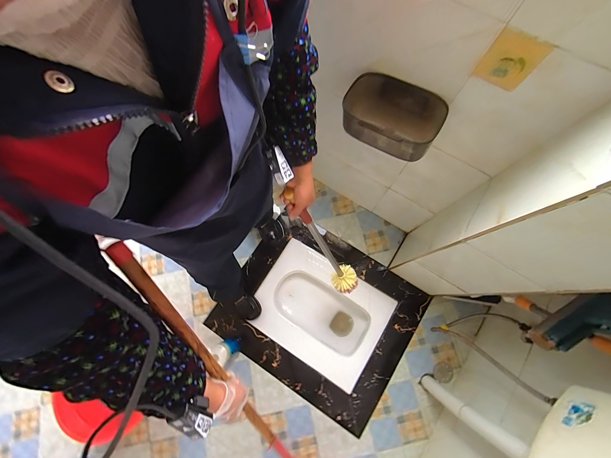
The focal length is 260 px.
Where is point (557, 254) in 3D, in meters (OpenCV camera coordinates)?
(0.462, 0.048, 0.480)

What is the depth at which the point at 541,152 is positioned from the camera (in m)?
0.513

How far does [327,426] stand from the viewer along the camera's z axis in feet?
3.337

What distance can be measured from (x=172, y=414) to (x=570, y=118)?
0.765 metres

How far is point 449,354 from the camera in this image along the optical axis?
1070 mm

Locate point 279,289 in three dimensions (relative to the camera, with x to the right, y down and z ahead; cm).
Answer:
(-11.8, 27.2, 117.6)

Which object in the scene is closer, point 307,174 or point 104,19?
point 104,19

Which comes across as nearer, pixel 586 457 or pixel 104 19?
pixel 104 19

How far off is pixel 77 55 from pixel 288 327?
1099 mm

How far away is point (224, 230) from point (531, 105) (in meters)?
0.689

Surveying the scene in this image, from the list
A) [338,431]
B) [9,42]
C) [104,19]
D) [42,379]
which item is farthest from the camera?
[338,431]

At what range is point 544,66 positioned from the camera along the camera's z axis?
0.419 m

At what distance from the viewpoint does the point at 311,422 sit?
102.1 cm

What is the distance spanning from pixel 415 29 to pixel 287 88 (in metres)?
0.278

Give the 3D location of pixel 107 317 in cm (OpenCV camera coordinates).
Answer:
(-19.7, 8.9, 26.2)

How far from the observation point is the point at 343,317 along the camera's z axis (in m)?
1.266

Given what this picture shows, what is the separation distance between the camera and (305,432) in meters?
1.010

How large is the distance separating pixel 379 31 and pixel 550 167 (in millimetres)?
398

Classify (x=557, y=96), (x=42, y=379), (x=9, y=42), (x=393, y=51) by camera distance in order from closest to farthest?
(x=9, y=42) → (x=42, y=379) → (x=557, y=96) → (x=393, y=51)

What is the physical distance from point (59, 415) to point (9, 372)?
2.779ft

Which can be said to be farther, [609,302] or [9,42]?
[609,302]

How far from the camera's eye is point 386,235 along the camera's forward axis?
120.2 centimetres

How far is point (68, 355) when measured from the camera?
0.241m
